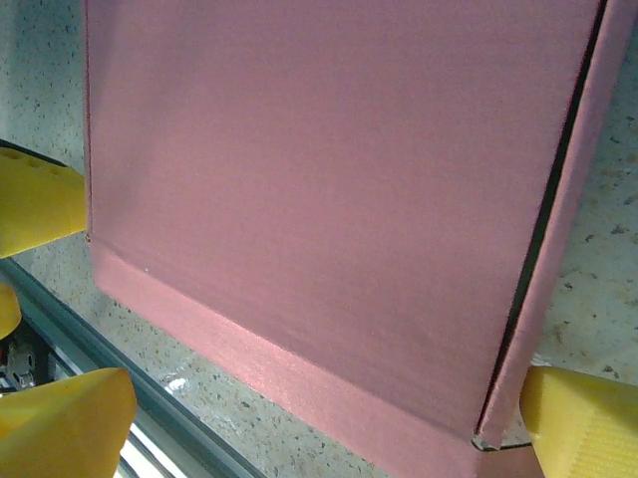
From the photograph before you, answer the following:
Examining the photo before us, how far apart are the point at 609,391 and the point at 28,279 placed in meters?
0.414

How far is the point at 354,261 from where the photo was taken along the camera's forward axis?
0.374 ft

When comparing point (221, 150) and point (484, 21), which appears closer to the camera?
point (484, 21)

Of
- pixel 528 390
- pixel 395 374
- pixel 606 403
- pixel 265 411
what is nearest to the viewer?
pixel 606 403

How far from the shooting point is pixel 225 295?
0.478ft

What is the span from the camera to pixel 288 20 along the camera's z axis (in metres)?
0.117

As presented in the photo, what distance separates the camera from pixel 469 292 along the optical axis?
9.8cm

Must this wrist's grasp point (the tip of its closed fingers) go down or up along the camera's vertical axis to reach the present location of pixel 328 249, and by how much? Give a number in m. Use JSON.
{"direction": "up", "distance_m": 0.033}

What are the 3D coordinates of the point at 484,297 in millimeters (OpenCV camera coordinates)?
(41, 13, 96)

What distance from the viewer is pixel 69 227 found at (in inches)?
7.98

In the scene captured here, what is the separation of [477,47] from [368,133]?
33 millimetres

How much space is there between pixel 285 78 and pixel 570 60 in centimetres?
7.5

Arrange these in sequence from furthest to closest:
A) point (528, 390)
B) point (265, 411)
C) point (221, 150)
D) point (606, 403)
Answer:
point (265, 411) → point (221, 150) → point (528, 390) → point (606, 403)

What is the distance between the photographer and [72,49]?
0.237 m

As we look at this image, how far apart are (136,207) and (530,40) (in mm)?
156

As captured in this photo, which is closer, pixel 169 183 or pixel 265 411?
pixel 169 183

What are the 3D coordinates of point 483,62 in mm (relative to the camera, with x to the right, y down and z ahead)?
(38, -42, 90)

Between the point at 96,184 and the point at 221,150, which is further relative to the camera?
the point at 96,184

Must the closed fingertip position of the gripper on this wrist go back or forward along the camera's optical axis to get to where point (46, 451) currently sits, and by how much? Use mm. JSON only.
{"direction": "back", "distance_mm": 27}

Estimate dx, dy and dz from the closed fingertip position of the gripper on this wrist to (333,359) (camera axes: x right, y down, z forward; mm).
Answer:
(3, 2, 30)

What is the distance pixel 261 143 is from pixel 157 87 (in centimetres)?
6.0

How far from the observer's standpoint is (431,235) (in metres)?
0.101

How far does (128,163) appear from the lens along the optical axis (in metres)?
0.169

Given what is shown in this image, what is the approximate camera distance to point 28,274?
341 mm

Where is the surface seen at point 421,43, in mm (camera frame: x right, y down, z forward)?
(25, -50, 97)

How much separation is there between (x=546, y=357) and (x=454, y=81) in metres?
0.079

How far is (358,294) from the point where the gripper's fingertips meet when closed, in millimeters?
31
